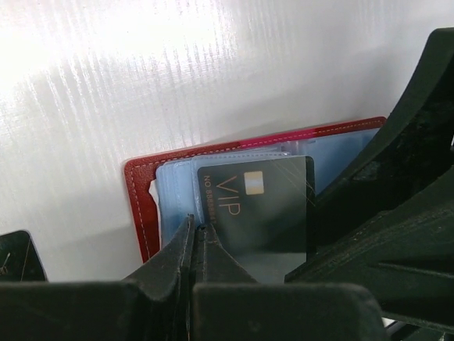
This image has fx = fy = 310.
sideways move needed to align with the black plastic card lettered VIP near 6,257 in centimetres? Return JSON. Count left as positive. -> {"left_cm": 8.1}
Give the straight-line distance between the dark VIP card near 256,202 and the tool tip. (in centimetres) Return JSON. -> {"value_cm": 3.0}
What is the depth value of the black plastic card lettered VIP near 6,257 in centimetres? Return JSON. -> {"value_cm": 12.7}
